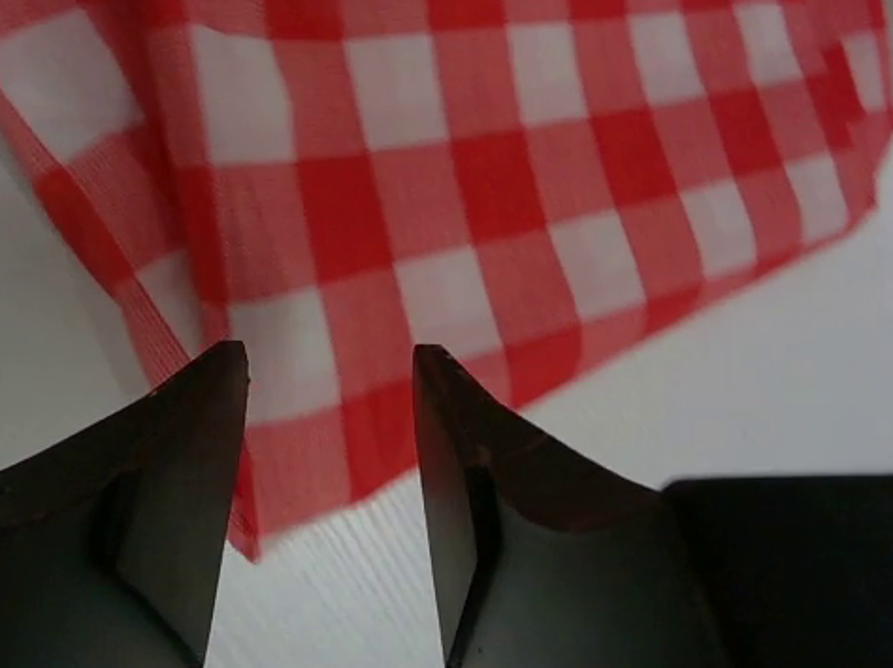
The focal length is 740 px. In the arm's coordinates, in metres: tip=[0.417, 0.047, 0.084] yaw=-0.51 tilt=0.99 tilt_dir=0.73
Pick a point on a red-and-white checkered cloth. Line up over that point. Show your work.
Red-and-white checkered cloth: pixel (349, 89)
Where the gripper would land: (273, 347)
Offset right in the picture ≈ 0.024 m
Offset up in the picture ≈ 0.070 m
Picture right, in the arm's axes = (cos(yaw), sin(yaw)) = (cos(-0.51), sin(-0.51)) = (0.873, -0.488)
Picture up, in the arm's axes = (-sin(yaw), cos(yaw)) = (0.488, 0.873)
Move = offset right × picture right + offset up × picture up = 0.024 × (0.873, -0.488) + 0.070 × (0.488, 0.873) = (0.055, 0.049) m
Goal = tip + move = (0.417, 0.047) + (0.055, 0.049) = (0.472, 0.096) m
Distance to move = √(0.055² + 0.049²) = 0.074 m
Lined up to begin with (within 0.02 m)? 0.074 ≥ 0.02, so no
